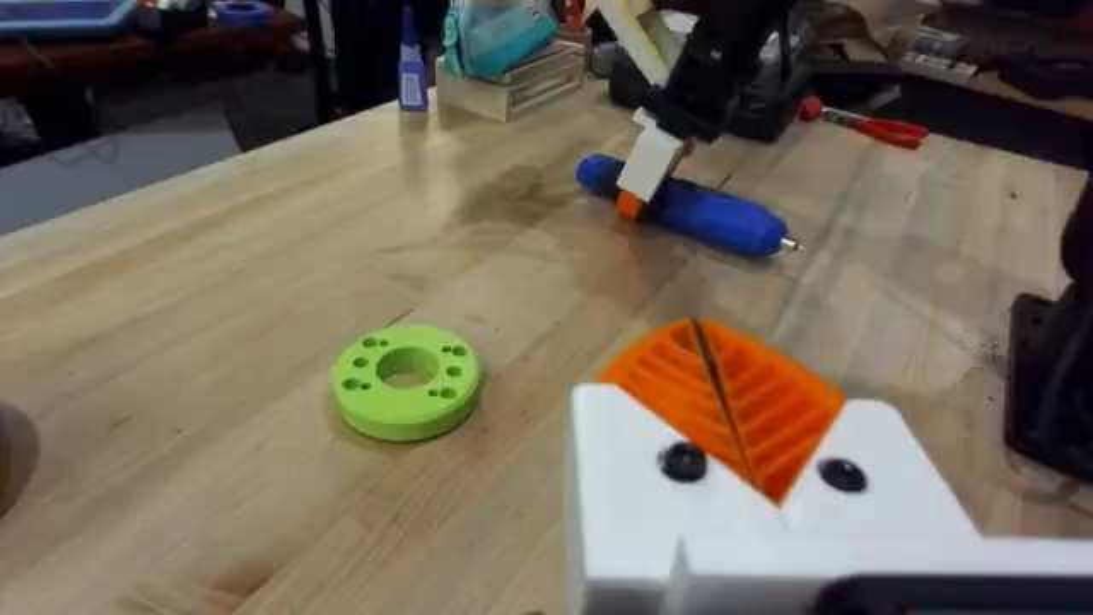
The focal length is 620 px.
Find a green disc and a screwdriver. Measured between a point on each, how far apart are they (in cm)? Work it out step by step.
Green disc: at (407, 369), depth ≈ 40.5 cm
Screwdriver: at (726, 221), depth ≈ 53.2 cm
Offset across the image ≈ 27.1 cm
Depth offset = 53.2 - 40.5 = 12.7 cm
Straight-line distance = √(offset across the image² + depth offset²) = √(27.1² + 12.7²) = 29.9 cm
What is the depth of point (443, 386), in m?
0.372
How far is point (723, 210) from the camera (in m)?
0.535
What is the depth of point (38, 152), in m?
1.323
